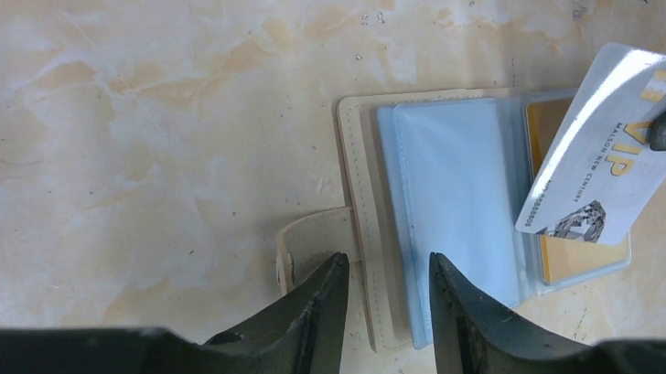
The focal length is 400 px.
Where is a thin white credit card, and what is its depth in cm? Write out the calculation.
Position in the image: (602, 173)
Endpoints: (574, 239), (662, 54)
Apparent size = sqrt((662 - 574)**2 + (239 - 54)**2) = 205 px
Physical size ~ 8.3 cm
Distance = focal length * physical size / apparent size = 400 * 8.3 / 205 = 16.2 cm
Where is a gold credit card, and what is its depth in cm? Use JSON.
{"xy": [573, 258], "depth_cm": 19.5}
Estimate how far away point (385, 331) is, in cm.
16.4
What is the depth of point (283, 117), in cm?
14.1
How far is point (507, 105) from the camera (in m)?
0.18
